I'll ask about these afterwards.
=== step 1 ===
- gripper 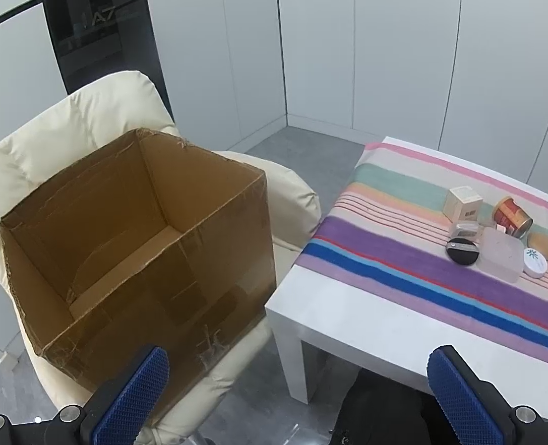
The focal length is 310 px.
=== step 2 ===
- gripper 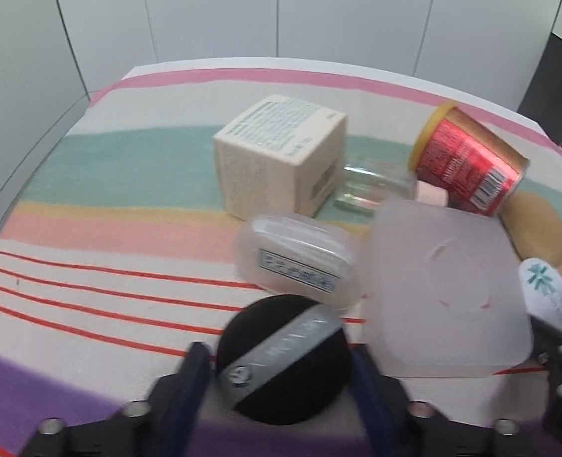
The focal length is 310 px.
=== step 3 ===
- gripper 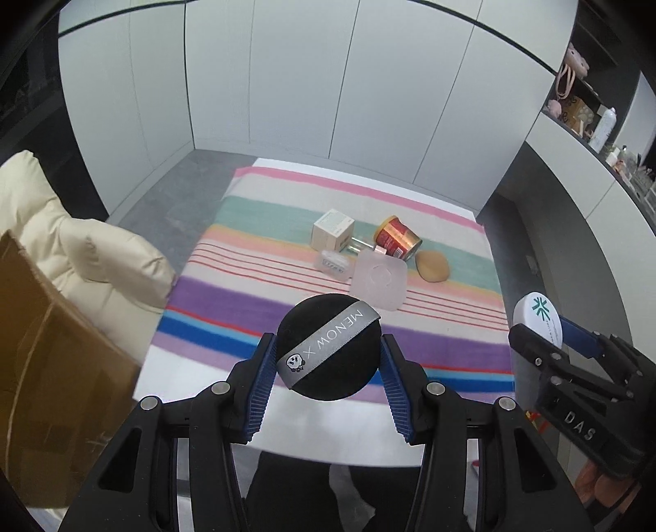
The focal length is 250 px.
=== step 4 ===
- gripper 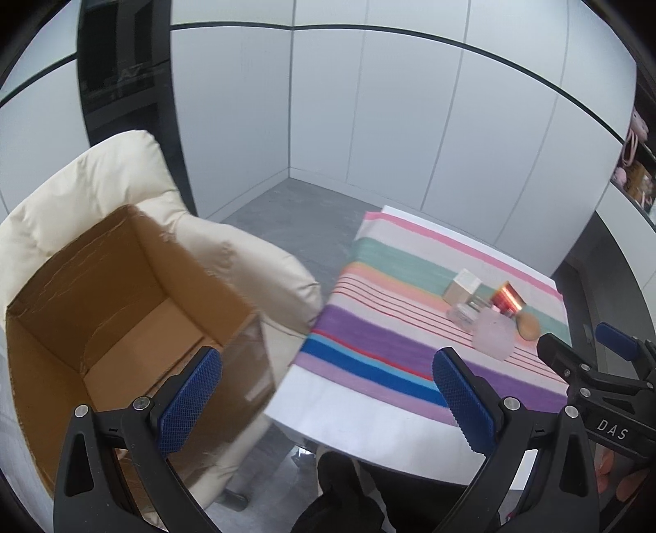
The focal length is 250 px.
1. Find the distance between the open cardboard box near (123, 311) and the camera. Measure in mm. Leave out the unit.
342
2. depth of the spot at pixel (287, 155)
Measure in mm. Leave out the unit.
1502
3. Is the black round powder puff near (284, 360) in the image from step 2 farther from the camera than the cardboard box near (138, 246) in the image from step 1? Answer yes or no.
no
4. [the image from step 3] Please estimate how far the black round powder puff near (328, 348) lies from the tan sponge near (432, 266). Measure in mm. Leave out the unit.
341
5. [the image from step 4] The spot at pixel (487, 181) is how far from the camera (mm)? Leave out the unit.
993
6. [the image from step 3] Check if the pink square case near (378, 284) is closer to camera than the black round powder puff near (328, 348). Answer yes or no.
no
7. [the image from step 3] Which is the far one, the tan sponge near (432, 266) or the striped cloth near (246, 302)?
tan sponge
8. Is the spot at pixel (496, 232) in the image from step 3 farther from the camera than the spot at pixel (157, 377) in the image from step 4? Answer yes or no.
yes
